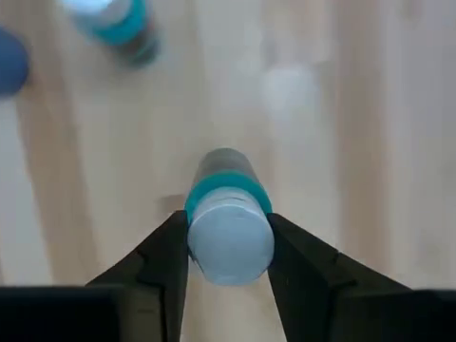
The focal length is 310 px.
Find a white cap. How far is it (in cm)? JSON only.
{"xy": [231, 237], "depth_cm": 9.1}
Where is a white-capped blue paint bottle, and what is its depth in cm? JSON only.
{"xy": [115, 22], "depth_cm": 13.0}
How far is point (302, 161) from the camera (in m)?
0.227
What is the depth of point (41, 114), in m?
0.218
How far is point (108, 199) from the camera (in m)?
0.229
